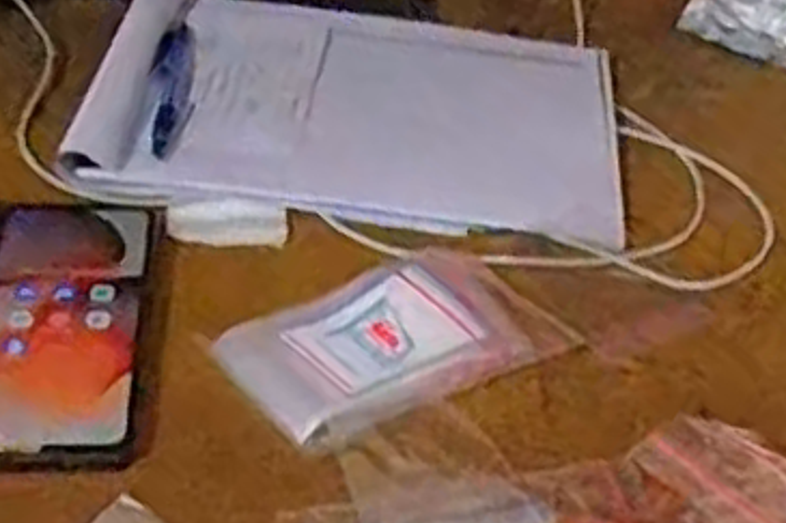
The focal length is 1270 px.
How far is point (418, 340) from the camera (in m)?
0.585
